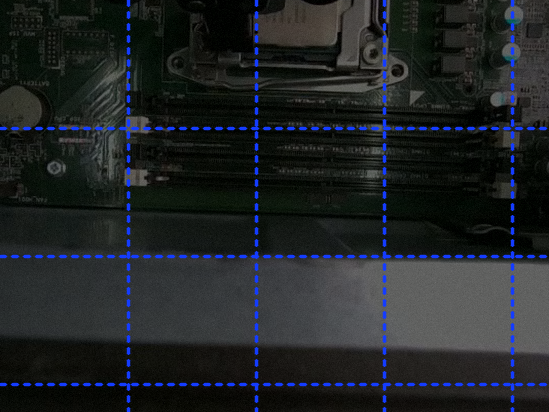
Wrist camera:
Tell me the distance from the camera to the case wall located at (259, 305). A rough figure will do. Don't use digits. twenty-nine millimetres
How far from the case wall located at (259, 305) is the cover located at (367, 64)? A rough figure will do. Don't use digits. one hundred sixty-two millimetres
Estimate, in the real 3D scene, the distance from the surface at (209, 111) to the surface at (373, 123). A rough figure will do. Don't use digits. seventy millimetres
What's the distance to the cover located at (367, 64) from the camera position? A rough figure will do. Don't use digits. one hundred seventy-one millimetres
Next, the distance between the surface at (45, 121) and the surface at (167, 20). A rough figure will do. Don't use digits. sixty-eight millimetres
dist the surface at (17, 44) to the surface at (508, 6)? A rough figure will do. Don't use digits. two hundred seven millimetres
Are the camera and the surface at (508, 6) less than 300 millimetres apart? yep
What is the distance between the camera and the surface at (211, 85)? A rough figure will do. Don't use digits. one hundred seventy-one millimetres
